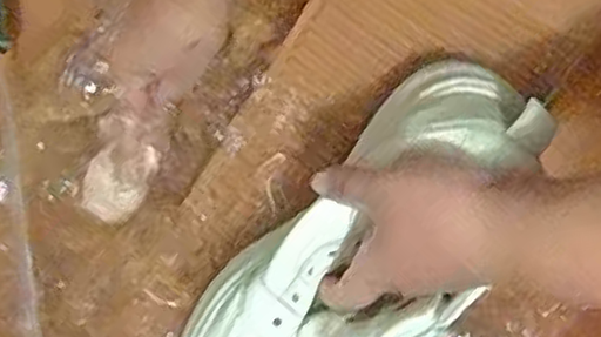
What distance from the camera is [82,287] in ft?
1.562

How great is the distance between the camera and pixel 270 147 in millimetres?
484

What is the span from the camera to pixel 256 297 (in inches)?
16.04

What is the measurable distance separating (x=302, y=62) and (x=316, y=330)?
0.167 meters

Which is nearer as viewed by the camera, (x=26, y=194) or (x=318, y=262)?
(x=318, y=262)

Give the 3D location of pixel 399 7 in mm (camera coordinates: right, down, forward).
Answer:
(59, -96, 474)

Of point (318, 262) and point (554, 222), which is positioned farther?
point (318, 262)

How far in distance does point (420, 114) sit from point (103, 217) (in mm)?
232

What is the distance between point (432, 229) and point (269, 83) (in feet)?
0.632

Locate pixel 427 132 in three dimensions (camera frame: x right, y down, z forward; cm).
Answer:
(6.1, -1.7, 37.3)

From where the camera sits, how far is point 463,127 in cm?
36.7

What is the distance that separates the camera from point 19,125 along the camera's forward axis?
46.9 cm

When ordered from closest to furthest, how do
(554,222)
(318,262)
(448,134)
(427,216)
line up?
1. (554,222)
2. (427,216)
3. (448,134)
4. (318,262)

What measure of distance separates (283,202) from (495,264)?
0.649 feet

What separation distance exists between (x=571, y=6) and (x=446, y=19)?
7.1cm

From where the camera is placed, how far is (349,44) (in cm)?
47.6

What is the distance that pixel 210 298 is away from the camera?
17.19 inches

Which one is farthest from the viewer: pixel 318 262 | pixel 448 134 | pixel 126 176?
pixel 126 176

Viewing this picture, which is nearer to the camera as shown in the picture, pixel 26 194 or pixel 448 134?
pixel 448 134

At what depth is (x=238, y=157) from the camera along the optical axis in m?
0.486

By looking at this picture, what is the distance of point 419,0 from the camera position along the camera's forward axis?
18.63 inches

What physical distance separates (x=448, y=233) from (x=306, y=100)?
185mm

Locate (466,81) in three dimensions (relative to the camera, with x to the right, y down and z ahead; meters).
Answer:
(0.085, -0.044, 0.404)
